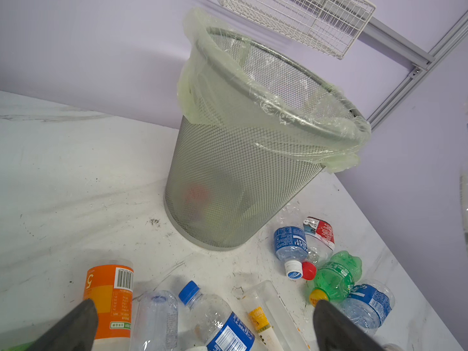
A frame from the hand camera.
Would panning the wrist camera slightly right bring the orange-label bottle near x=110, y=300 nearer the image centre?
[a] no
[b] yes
a
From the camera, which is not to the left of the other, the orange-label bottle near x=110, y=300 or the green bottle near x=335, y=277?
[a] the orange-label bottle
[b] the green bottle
b
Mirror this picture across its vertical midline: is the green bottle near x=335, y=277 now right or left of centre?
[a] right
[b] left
b
